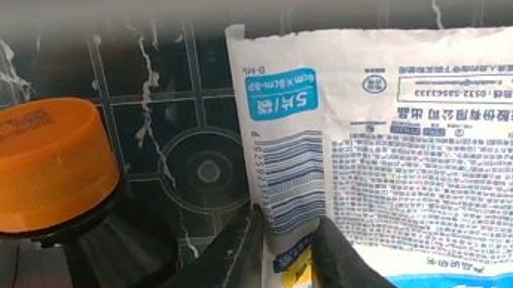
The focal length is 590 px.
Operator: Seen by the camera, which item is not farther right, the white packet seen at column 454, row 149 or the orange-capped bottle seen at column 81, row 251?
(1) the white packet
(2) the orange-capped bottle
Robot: (2) the orange-capped bottle
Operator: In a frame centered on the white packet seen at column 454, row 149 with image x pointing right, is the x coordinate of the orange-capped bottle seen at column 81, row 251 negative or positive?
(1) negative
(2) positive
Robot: (1) negative
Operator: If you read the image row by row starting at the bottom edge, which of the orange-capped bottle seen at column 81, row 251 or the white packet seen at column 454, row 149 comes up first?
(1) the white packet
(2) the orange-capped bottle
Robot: (2) the orange-capped bottle
